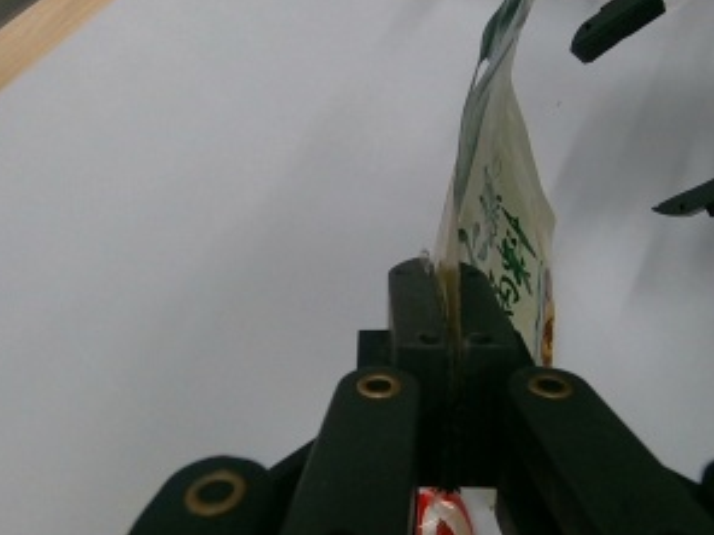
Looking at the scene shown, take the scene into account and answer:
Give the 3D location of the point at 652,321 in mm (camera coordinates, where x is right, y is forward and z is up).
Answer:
(139, 240, -26)

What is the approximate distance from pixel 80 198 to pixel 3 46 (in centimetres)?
20.1

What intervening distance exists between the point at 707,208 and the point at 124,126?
32.1 centimetres

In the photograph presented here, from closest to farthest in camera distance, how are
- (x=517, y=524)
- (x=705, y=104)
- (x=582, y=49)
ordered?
(x=517, y=524)
(x=582, y=49)
(x=705, y=104)

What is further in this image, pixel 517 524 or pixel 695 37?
pixel 695 37

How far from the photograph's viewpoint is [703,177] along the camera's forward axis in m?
0.277

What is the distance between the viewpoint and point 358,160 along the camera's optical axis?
11.91 inches

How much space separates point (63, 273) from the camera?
0.924ft

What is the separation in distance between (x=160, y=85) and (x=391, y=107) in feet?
0.502

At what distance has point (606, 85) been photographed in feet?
1.036

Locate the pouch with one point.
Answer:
[495,225]

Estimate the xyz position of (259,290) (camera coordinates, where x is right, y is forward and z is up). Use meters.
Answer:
(-0.049, 0.266, -0.012)

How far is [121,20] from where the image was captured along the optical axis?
0.384 m

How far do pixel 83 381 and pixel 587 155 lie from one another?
0.943 ft

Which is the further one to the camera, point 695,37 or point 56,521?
point 695,37

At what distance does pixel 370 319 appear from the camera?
0.830 feet

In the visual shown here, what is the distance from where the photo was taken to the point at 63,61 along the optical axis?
0.366 metres

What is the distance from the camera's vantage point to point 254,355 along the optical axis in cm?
24.9
